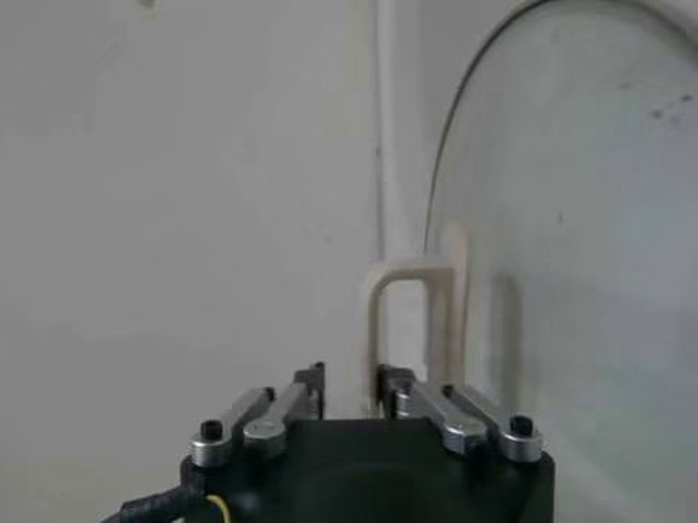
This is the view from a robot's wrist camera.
Could you estimate how far the spot at pixel (x=457, y=171) is from the camera? Roughly is fine. around 0.29 m
I need the actual distance from the spot at pixel (x=457, y=171) to the spot at pixel (x=650, y=124), not the on-screen one. Roughly is fine. around 0.15 m
I'm wondering how far the spot at pixel (x=17, y=478) is from the spot at pixel (x=265, y=292). Roughly is fine. around 0.41 m
Depth of the spot at pixel (x=614, y=448) from the viewer? Roughly is fine. around 0.16 m
How far is the spot at pixel (x=41, y=51) from where the picture was taken? Roughly is fine. around 0.54 m
